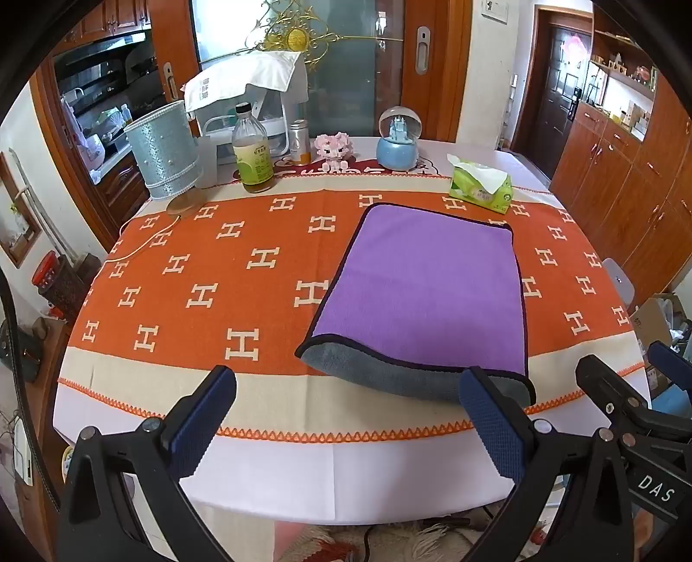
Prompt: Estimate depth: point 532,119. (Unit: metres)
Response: 2.069 m.

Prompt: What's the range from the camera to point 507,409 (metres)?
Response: 0.072 m.

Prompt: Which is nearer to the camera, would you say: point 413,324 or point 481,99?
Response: Point 413,324.

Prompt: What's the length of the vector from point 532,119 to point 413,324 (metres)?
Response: 3.498 m.

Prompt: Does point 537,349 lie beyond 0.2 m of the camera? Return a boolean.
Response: True

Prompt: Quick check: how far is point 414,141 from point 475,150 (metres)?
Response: 0.323 m.

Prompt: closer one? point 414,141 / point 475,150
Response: Point 414,141.

